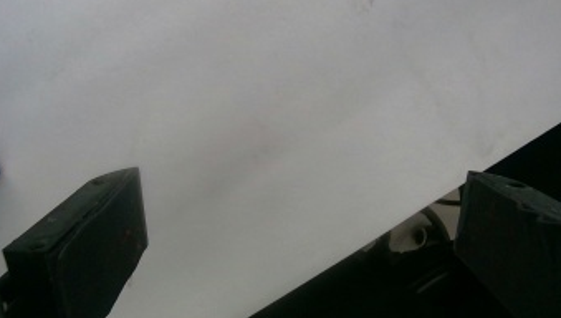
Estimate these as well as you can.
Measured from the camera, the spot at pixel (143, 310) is 8.5 inches away.
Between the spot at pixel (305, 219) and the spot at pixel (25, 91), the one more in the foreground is the spot at pixel (25, 91).
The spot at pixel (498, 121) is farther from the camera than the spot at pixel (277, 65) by 1.6 inches.
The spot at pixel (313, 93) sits 8.5 inches from the camera.
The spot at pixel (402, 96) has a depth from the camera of 9.1 inches.
